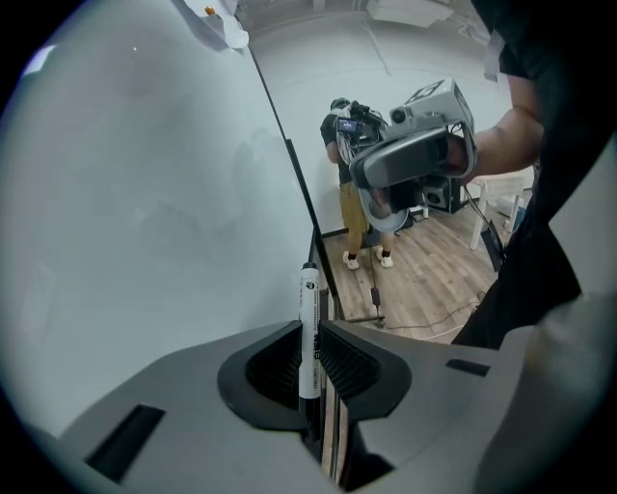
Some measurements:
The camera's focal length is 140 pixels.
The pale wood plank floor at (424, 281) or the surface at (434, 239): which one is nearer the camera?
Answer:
Going with the pale wood plank floor at (424, 281).
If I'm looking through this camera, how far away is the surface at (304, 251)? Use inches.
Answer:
I'd estimate 14.3 in.
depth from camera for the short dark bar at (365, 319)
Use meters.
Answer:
About 0.906 m.
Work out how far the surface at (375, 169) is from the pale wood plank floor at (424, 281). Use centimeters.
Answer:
Straight line: 121.5 cm.
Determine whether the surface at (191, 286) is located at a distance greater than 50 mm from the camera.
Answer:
Yes
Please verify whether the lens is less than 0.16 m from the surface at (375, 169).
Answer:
Yes
